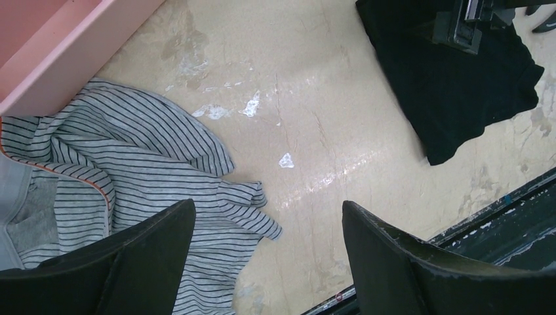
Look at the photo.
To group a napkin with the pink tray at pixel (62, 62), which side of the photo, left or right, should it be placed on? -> Left.
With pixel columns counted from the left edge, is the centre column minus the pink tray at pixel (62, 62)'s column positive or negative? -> Positive.
